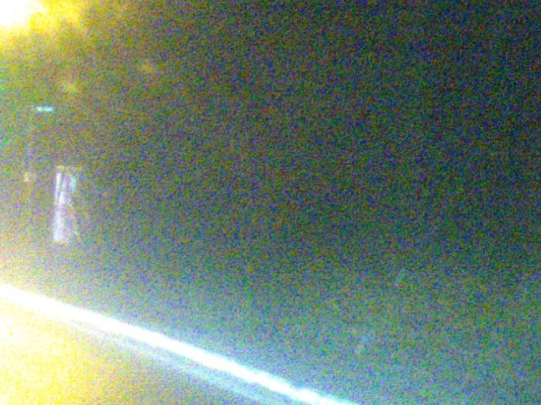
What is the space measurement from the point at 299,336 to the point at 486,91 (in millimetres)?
3186

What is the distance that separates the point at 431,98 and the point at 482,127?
2395 millimetres

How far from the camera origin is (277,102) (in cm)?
2978

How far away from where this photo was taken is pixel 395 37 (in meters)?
32.2

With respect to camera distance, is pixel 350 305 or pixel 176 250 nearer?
pixel 350 305

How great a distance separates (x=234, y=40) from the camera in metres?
36.9

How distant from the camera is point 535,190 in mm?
25985

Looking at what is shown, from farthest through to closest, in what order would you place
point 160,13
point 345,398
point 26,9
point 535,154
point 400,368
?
point 26,9 → point 160,13 → point 535,154 → point 400,368 → point 345,398

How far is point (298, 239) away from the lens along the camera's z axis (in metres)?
30.6

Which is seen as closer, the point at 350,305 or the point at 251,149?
the point at 350,305

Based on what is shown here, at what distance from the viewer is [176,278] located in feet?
123

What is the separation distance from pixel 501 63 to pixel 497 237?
151 inches

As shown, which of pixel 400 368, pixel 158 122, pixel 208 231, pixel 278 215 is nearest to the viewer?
pixel 400 368

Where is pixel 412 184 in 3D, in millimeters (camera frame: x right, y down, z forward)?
(1358, -170, 27347)

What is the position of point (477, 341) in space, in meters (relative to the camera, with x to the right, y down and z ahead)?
(1.88, 1.26, 26.06)

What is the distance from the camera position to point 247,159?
3528 cm

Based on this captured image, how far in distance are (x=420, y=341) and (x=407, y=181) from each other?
66.1 inches

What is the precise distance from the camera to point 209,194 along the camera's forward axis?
34724 millimetres

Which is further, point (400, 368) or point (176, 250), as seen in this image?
point (176, 250)

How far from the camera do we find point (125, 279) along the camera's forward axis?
4129cm

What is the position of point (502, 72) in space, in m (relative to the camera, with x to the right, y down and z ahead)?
(2.32, -1.29, 28.66)

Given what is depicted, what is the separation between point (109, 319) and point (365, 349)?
8120 mm

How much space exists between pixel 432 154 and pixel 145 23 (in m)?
16.2
